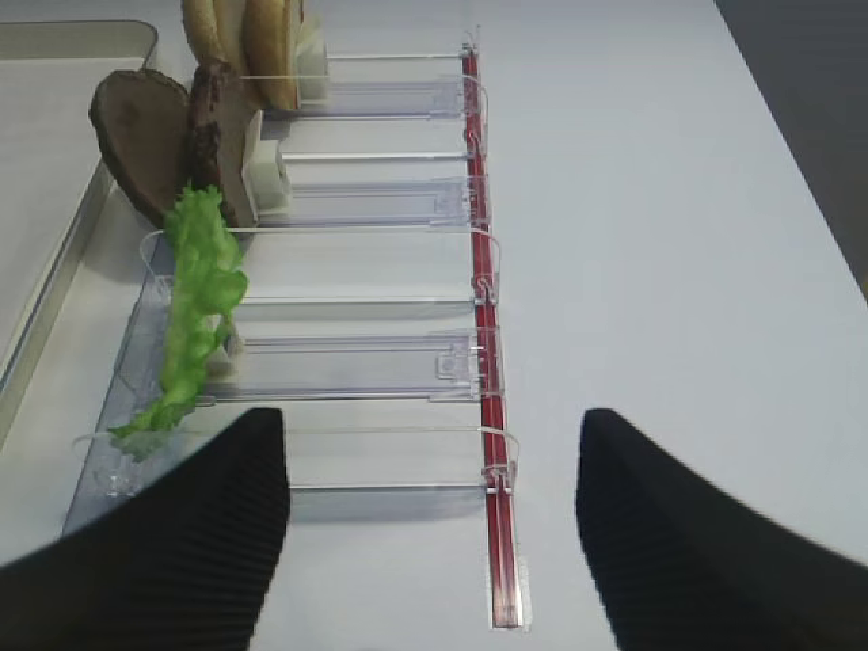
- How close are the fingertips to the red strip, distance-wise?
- Roughly 181 millimeters
